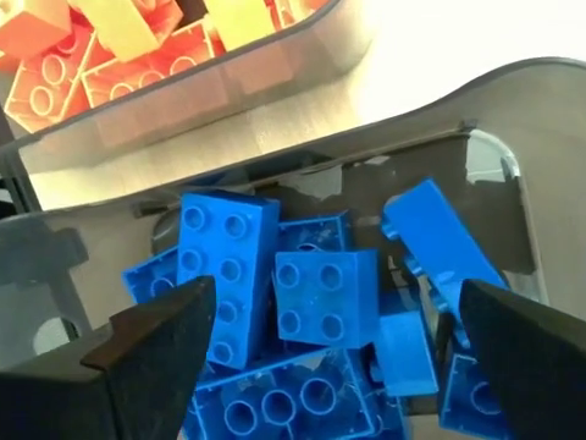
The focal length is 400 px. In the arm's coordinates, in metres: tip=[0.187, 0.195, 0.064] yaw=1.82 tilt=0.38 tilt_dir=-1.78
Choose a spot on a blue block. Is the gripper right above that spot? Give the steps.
Blue block: at (228, 221)
Where the gripper would land: (360, 268)
Error right in the picture ≈ -0.048 m
Error up in the picture ≈ 0.013 m
Picture right, in the arm's axes = (cos(yaw), sin(yaw)) = (cos(1.82), sin(1.82)) = (-0.247, 0.969)
Picture up, in the arm's axes = (-sin(yaw), cos(yaw)) = (-0.969, -0.247)
Move = error right * picture right + error up * picture up = -0.048 * (-0.247, 0.969) + 0.013 * (-0.969, -0.247) = (-0.001, -0.050) m
Target = tip + move = (0.187, 0.195) + (-0.001, -0.050) = (0.186, 0.145) m
Distance to move = sqrt((-0.001)^2 + (-0.050)^2) = 0.050 m
Lined up (within 0.02 m)? 0.050 >= 0.02, so no
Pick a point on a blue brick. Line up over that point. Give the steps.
Blue brick: at (421, 221)
Where the gripper would land: (360, 268)
Error right in the picture ≈ 0.017 m
Error up in the picture ≈ 0.014 m
Picture right, in the arm's axes = (cos(yaw), sin(yaw)) = (cos(1.82), sin(1.82)) = (-0.247, 0.969)
Picture up, in the arm's axes = (-sin(yaw), cos(yaw)) = (-0.969, -0.247)
Move = error right * picture right + error up * picture up = 0.017 * (-0.247, 0.969) + 0.014 * (-0.969, -0.247) = (-0.018, 0.013) m
Target = tip + move = (0.187, 0.195) + (-0.018, 0.013) = (0.169, 0.208) m
Distance to move = sqrt((-0.018)^2 + 0.013^2) = 0.022 m
Lined up to begin with (within 0.02 m)? 0.022 >= 0.02, so no
